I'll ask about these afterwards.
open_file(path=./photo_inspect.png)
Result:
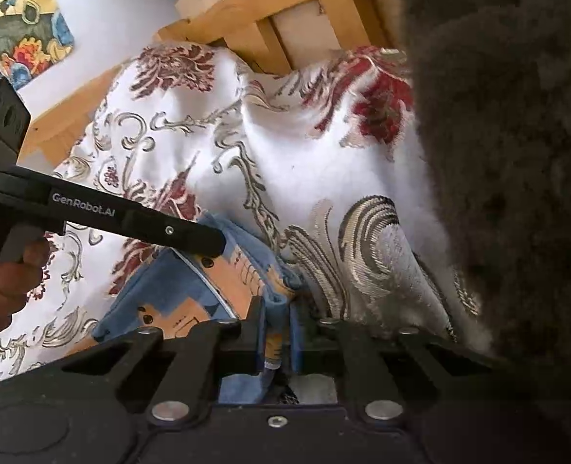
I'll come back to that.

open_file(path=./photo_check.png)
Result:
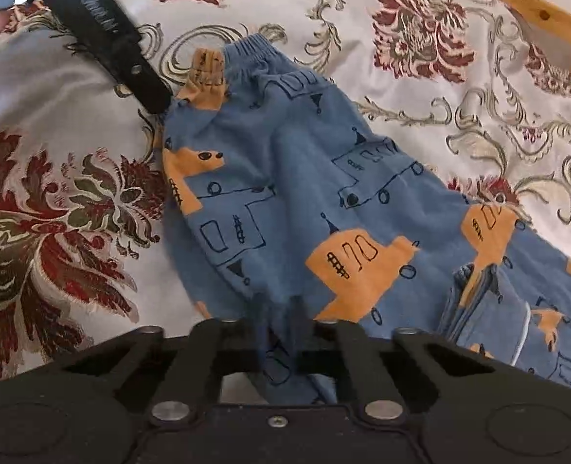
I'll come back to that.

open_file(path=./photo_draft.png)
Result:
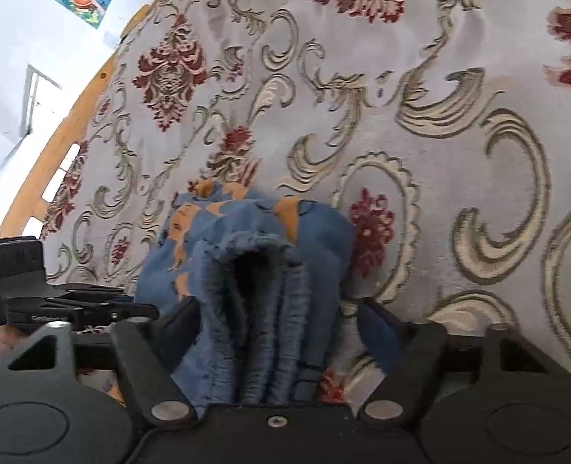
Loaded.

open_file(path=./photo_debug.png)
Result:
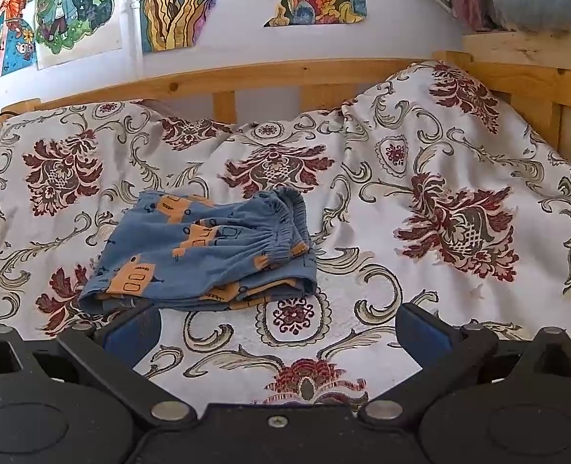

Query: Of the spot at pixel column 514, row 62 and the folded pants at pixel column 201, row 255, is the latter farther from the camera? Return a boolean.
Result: False
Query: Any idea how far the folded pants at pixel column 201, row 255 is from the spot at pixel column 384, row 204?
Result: They're about 23.6 cm apart.
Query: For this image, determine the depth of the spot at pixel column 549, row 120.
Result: I'd estimate 44.3 cm.
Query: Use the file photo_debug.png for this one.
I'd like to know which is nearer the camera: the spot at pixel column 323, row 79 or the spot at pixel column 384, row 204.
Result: Going with the spot at pixel column 384, row 204.
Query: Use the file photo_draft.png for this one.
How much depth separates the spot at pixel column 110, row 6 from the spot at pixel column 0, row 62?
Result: Close to 34.1 cm.
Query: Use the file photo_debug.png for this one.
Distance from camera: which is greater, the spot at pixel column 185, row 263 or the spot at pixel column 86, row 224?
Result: The spot at pixel column 86, row 224, it's more distant.
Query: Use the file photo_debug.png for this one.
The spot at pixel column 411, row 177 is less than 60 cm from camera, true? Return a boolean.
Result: True
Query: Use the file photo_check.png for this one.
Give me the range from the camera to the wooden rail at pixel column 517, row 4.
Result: It's 45.2 cm away.
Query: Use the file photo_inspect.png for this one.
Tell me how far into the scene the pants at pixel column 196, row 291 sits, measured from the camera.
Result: Somewhere near 21.5 cm.
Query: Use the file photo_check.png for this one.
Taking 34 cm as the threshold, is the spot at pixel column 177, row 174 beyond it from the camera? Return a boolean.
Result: False
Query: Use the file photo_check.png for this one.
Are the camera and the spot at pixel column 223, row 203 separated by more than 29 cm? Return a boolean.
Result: False
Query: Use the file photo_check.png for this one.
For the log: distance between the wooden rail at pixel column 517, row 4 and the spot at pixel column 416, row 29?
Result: I'd say 30.9 cm.
